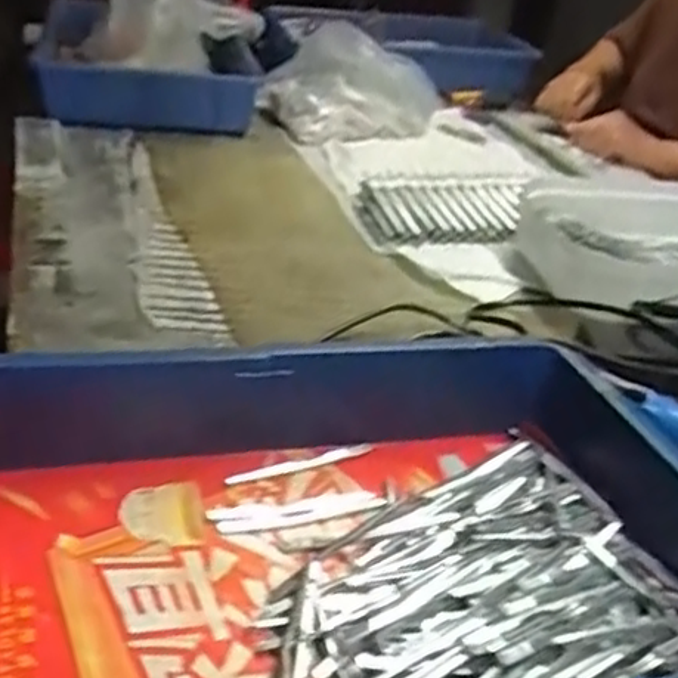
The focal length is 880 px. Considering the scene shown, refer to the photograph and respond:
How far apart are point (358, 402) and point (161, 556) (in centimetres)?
16.6

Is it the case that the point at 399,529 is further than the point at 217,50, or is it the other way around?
the point at 217,50

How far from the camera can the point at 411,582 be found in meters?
0.465

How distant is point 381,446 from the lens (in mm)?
584

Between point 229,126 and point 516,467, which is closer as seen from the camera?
point 516,467

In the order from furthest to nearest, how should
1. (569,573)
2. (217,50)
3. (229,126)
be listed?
(217,50) > (229,126) > (569,573)

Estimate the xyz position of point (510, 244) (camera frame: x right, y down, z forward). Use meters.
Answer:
(0.180, -0.099, 0.932)

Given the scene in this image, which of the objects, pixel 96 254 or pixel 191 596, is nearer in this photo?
pixel 191 596

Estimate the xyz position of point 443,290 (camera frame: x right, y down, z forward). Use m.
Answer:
(0.098, -0.046, 0.831)

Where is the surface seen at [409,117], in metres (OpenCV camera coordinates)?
(0.101, -0.315, 1.266)

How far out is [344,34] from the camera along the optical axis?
1.269 metres

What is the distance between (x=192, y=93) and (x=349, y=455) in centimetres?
78.4

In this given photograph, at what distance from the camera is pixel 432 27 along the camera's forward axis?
68.57 inches

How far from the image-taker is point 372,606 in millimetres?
444

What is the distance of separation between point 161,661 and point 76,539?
96 millimetres

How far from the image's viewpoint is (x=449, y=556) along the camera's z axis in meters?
0.484

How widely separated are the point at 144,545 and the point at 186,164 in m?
0.675

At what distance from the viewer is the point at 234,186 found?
1.062 metres

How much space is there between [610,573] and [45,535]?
0.307 meters

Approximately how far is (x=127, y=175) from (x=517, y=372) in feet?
1.867

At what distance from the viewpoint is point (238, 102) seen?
1.239m

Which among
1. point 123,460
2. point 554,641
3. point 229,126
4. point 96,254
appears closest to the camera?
point 554,641

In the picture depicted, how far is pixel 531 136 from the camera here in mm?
1321
